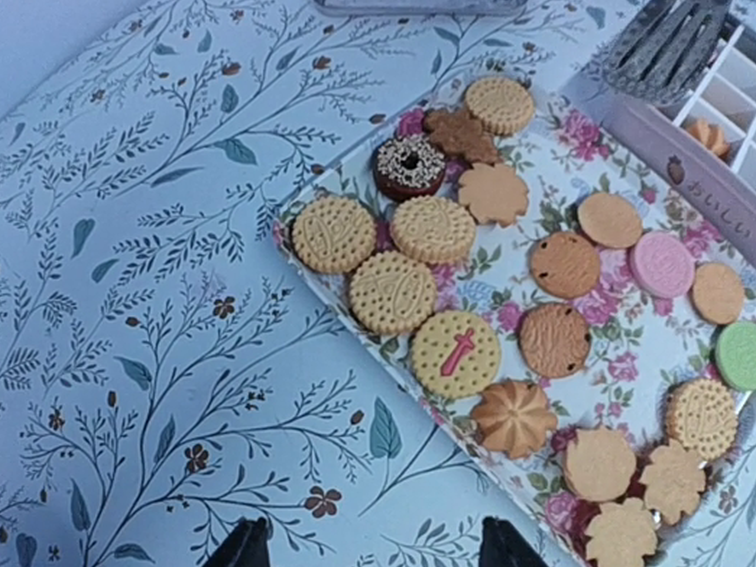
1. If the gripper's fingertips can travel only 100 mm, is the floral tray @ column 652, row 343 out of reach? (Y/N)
Y
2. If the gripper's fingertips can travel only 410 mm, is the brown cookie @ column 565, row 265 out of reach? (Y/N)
N
